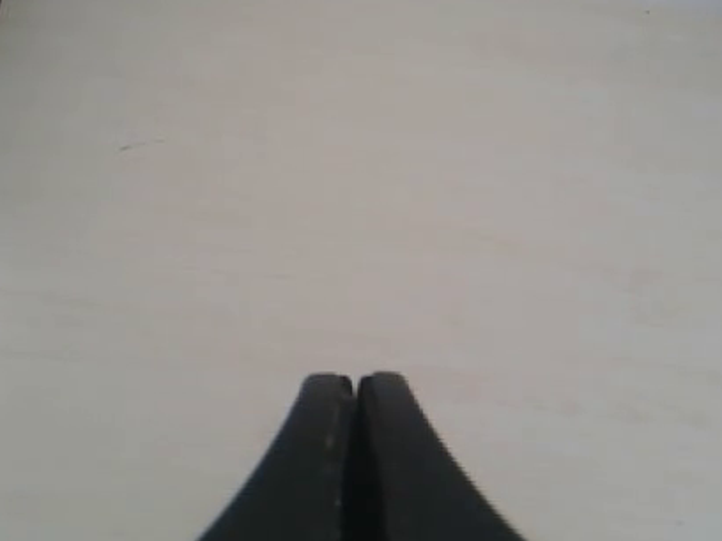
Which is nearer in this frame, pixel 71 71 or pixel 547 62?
pixel 71 71

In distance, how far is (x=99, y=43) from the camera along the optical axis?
489mm

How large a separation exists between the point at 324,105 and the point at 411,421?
1.319 feet

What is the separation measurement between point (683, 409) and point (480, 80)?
0.259 metres

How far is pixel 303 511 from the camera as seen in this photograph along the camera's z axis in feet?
0.274

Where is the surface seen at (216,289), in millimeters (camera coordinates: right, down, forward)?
(-60, 8, 364)

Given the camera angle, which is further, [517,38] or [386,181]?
[517,38]

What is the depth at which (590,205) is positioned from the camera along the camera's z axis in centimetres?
46.7

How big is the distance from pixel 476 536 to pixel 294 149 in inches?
15.09

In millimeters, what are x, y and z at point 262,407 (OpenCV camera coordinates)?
(-36, 50, 324)

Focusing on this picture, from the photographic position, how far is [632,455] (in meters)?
0.347

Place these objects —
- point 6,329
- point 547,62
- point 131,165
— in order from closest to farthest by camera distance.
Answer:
point 6,329, point 131,165, point 547,62

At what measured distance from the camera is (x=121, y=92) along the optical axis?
45.6 cm

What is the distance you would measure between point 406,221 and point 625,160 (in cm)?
16.3

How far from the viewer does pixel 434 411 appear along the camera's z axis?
0.342 meters

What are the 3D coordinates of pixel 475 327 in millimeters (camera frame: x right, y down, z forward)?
(49, 25, 380)

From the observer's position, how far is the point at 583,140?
0.518 m

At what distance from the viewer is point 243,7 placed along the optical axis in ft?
1.829

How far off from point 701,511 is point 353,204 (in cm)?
20.0

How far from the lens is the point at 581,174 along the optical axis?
1.606 ft

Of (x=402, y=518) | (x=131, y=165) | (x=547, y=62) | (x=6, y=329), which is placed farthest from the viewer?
(x=547, y=62)

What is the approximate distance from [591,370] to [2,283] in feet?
0.796

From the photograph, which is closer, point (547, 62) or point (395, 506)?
point (395, 506)
